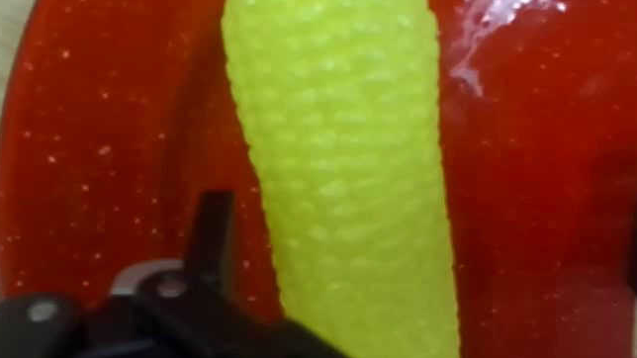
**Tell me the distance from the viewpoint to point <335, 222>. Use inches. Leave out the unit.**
5.7

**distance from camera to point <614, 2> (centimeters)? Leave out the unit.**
17.9

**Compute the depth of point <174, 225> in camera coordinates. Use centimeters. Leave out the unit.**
17.3

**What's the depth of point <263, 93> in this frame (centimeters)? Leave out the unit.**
14.1

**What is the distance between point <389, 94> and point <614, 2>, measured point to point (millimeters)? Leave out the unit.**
77

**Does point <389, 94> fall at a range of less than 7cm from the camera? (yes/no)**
no

